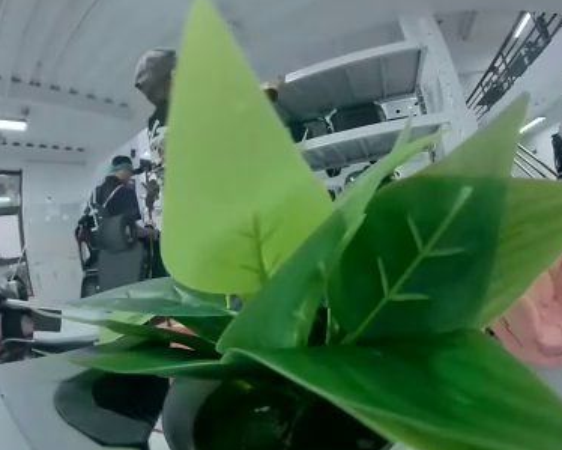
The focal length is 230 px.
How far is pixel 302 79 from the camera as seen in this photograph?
49.13 inches

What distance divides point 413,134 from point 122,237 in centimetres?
154.9

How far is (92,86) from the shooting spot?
6.974 feet

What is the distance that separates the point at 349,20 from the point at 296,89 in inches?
47.13

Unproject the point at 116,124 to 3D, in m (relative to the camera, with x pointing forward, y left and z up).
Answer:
(2.937, 2.534, 1.542)

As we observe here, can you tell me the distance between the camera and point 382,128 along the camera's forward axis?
40.21 inches

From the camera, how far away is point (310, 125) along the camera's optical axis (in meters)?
1.328

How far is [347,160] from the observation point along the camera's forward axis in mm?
1652

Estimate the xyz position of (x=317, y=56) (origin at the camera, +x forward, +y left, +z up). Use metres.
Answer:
(2.144, -0.389, 1.833)

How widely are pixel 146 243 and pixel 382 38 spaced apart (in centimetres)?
264.1

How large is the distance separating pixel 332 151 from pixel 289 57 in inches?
61.26

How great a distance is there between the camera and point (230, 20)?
1.697 meters

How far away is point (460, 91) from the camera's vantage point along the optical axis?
1171 mm

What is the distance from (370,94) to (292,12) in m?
1.134

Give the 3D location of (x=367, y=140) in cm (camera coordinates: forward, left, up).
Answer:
(123.5, -49.9, 49.0)

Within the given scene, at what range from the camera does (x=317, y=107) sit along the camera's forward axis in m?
1.647

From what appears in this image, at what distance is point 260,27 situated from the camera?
1802 millimetres
